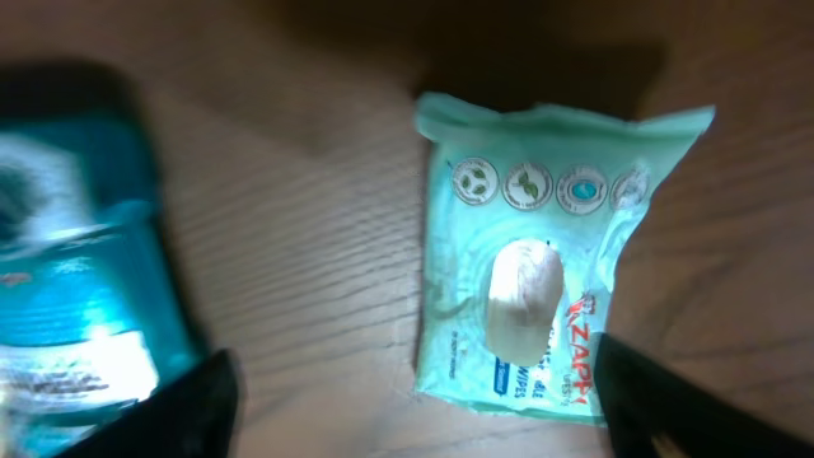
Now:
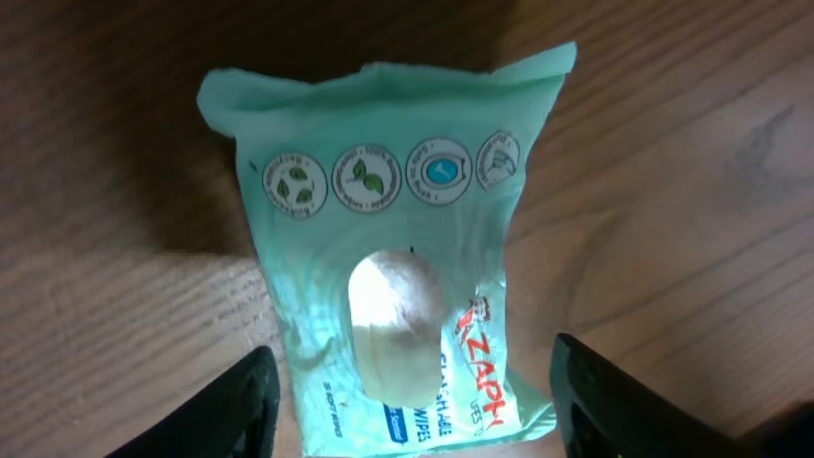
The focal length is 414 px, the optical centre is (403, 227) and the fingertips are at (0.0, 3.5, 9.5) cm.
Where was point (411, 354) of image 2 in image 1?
[521, 329]
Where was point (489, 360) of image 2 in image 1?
[585, 346]
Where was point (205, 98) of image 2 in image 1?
[421, 114]
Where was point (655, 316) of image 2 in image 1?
[756, 366]
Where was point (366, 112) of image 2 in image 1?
[535, 141]
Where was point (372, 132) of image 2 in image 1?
[537, 154]
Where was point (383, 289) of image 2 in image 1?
[516, 270]
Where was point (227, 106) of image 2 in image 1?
[436, 120]
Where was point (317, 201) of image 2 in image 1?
[487, 195]
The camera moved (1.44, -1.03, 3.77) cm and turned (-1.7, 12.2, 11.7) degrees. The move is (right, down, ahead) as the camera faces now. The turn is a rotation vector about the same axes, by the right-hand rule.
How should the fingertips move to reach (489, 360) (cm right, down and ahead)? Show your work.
Match in image 1: (585, 346)
Lens distortion: small
Without the rotation = (585, 346) rotated by (1.7, -12.2, -11.7) degrees = (504, 297)
Parallax in y = 297 − 360 = -63 px
Pixels from centre = 297 − 227 = 70 px
Depth = (focal length × move down − pixels from centre × move ahead) ÷ parallax = (414 × (-1.03) − 70 × 3.77) ÷ (-63) = (-426.42 − 263.9) ÷ (-63) = -690.32 ÷ (-63) = 11.0 cm
Right of the camera = (x − centre x) × depth ÷ focal length = (489 − 403) × 11.0 ÷ 414 = 2.3 cm
Down from the camera = (y − centre y) × depth ÷ focal length = (360 − 227) × 11.0 ÷ 414 = 3.5 cm
Offset = (right, down, depth) − fingertips = (2.3, 3.5, 11.0) − (0.0, 3.5, 9.5) = (2.3, 0.0, 1.5) cm
Is that point where the fingertips would close? maybe
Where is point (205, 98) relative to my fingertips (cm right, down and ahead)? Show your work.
Match in image 1: (421, 114)
Lens distortion: small
Without the rotation = (421, 114) rotated by (1.7, -12.2, -11.7) degrees = (307, 106)
Parallax in x = 307 − 205 = 102 px
Pixels from centre = 307 − 403 = -96 px
Depth = (focal length × move right − pixels from centre × move ahead) ÷ parallax = (414 × 1.44 − (-96) × 3.77) ÷ 102 = (596.16 − (-361.92)) ÷ 102 = 958.08 ÷ 102 = 9.4 cm
Right of the camera = (x − centre x) × depth ÷ focal length = (205 − 403) × 9.4 ÷ 414 = -4.5 cm
Down from the camera = (y − centre y) × depth ÷ focal length = (98 − 227) × 9.4 ÷ 414 = -2.9 cm
Offset = (right, down, depth) − fingertips = (-4.5, -2.9, 9.4) − (0.0, 3.5, 9.5) = (-4.5, -6.4, -0.1) cm
Is that point where the fingertips would close? no
